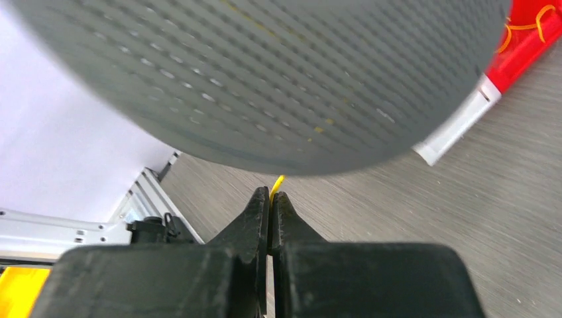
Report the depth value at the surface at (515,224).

I'd estimate 13 inches.

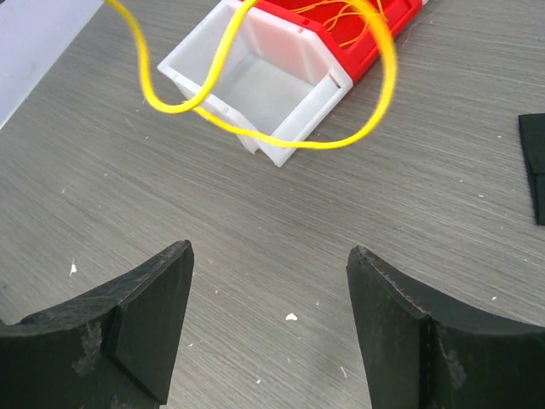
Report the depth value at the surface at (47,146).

I'd estimate 22 inches.

